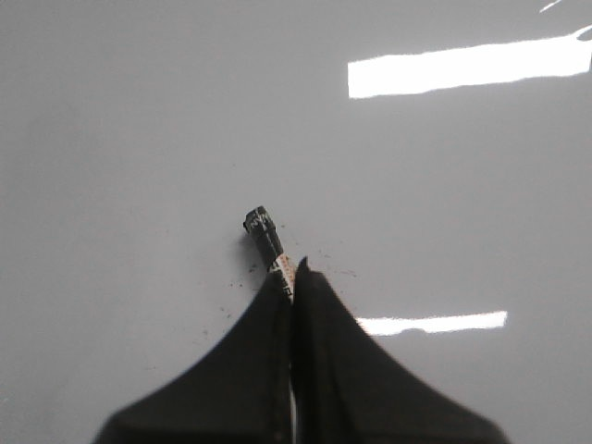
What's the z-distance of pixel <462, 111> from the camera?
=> Roughly 38.9 cm from the viewpoint.
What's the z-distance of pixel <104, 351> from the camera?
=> Roughly 34.4 cm from the viewpoint.
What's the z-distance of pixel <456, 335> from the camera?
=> Roughly 33.6 cm from the viewpoint.
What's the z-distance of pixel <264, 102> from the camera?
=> Roughly 40.1 cm from the viewpoint.
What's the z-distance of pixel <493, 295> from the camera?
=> Roughly 34.4 cm from the viewpoint.
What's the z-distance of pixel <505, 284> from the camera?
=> Roughly 34.6 cm from the viewpoint.
